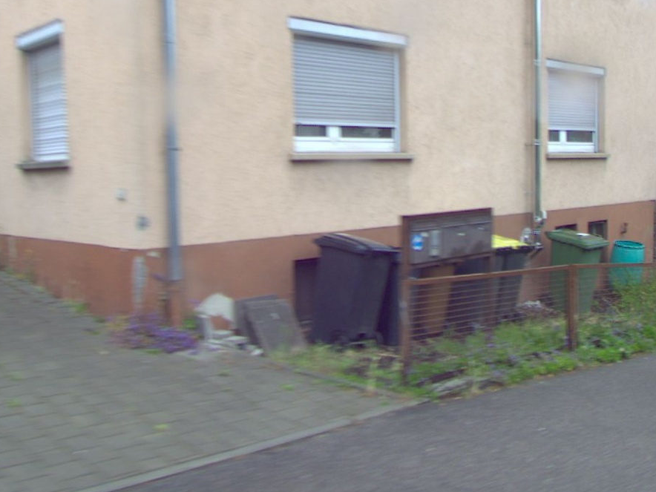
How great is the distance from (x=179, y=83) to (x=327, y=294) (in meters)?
2.38

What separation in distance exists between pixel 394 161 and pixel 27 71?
4.15 metres

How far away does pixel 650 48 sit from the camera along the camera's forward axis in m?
12.9

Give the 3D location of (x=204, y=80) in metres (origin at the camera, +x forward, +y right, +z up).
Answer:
(6.43, -1.10, 1.41)

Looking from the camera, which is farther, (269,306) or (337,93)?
(337,93)

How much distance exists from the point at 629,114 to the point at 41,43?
9.40 m

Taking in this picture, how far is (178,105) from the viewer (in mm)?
6191

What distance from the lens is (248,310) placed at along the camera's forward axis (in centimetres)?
677

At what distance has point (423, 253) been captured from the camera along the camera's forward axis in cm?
579

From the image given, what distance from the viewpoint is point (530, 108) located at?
10320 millimetres

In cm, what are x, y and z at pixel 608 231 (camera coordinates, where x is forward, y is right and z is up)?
(1220, 449, 24)

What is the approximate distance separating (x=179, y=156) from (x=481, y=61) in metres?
4.76

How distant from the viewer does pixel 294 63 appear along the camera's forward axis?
7.28 meters

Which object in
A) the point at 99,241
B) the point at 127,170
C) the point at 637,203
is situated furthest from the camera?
the point at 637,203

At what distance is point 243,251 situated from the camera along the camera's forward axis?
6.85m

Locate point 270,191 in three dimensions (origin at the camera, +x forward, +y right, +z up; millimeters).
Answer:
(7074, -560, 500)

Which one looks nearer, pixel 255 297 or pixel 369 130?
pixel 255 297

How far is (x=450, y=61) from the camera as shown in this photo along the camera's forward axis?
9.01m

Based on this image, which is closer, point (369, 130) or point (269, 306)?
point (269, 306)

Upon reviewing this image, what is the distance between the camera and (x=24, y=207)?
7.86 metres

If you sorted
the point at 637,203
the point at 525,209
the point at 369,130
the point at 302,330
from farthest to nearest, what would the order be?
the point at 637,203 → the point at 525,209 → the point at 369,130 → the point at 302,330

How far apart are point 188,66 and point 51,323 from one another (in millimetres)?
2486

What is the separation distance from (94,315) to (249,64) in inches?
105
